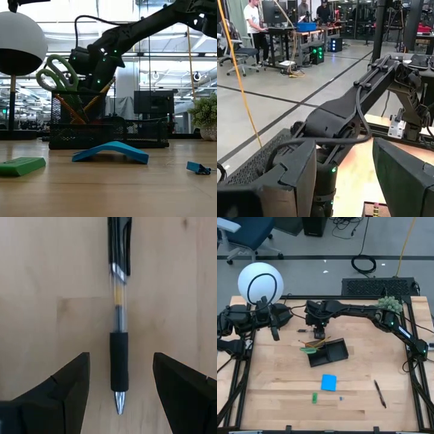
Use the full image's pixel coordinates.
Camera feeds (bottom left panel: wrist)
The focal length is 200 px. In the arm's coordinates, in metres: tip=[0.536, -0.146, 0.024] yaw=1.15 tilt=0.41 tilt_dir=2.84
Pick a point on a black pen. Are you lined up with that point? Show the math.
Black pen: at (119, 320)
Going straight down, the gripper lands at: (119, 356)
Error right in the image: about 0.001 m
Error up in the image: about 0.023 m
Image right, in the arm's axes = (cos(yaw), sin(yaw)) = (cos(1.15), sin(1.15)) = (0.408, 0.913)
Image up, in the arm's axes = (-sin(yaw), cos(yaw)) = (-0.913, 0.408)
Move = error right * image right + error up * image up = 0.001 * (0.408, 0.913) + 0.023 * (-0.913, 0.408) = (-0.021, 0.010) m
New position = tip + move = (0.536, -0.146) + (-0.021, 0.010) = (0.515, -0.136) m
Distance to move = sqrt((-0.021)^2 + 0.010^2) = 0.023 m
Lined up (within 0.02 m)? 0.023 >= 0.02, so no
